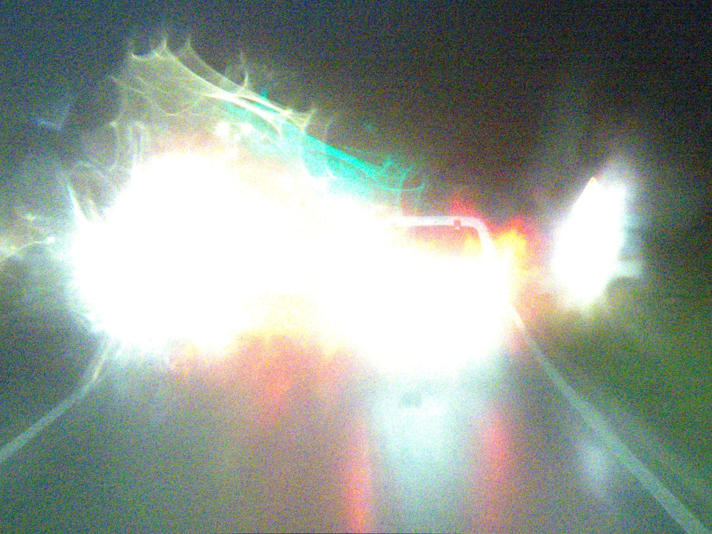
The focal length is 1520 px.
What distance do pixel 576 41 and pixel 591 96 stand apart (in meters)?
1.21

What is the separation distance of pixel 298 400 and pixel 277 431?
1.96ft

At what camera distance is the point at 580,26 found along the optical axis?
32.4 metres

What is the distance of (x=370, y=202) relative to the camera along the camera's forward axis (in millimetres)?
16304

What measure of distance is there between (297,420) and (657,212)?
18.1 metres

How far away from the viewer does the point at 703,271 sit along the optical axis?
27956 millimetres

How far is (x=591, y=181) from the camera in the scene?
107 ft

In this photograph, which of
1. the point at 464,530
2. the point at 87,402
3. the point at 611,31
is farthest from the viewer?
the point at 611,31

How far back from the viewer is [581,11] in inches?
1278

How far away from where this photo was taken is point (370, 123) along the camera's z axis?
16.4 meters

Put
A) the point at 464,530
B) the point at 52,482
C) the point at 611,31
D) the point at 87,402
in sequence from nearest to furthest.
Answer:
the point at 52,482 < the point at 87,402 < the point at 464,530 < the point at 611,31

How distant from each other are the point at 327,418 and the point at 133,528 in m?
8.19

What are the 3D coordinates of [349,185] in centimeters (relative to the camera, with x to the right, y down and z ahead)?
(-7, -87, 1630)

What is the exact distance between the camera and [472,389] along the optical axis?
53.5ft

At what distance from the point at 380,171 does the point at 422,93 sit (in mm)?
947

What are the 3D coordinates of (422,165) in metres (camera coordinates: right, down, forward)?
(0.71, -1.08, 16.35)

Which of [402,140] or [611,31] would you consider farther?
[611,31]

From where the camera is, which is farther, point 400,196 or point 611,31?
point 611,31

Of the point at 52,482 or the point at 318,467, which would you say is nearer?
the point at 52,482

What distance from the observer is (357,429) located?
16388mm

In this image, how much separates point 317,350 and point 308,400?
21.0 inches

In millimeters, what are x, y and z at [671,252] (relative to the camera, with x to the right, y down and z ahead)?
(6707, -307, 32518)

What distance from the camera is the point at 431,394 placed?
1625 centimetres
